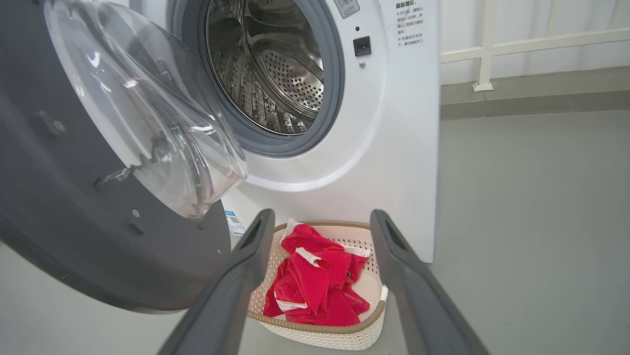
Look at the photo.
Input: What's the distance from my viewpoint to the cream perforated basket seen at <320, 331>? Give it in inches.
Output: ~15 inches
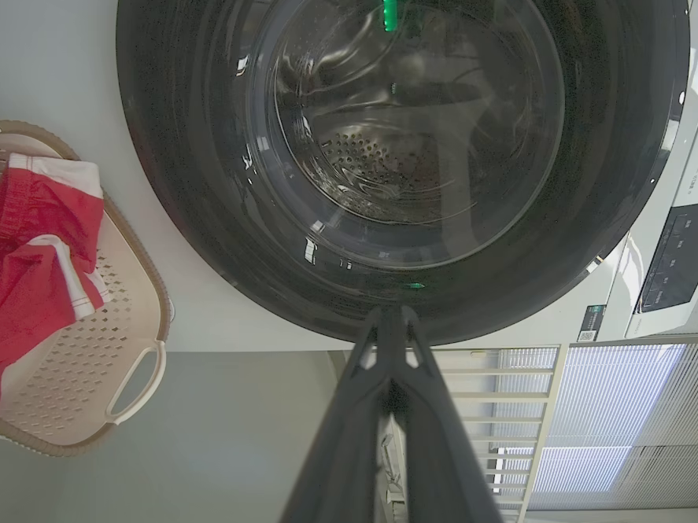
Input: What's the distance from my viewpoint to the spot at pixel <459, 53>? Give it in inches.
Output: ~14 inches
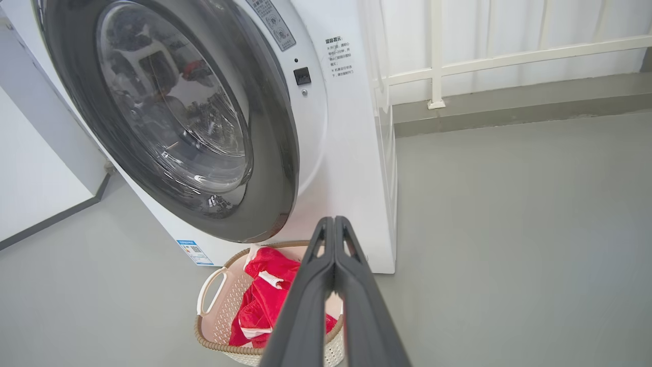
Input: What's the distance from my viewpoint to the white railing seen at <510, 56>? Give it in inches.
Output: ~41 inches
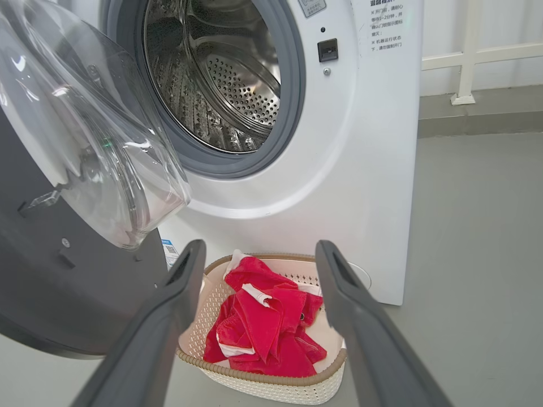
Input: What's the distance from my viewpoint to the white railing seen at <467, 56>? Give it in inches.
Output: ~41 inches
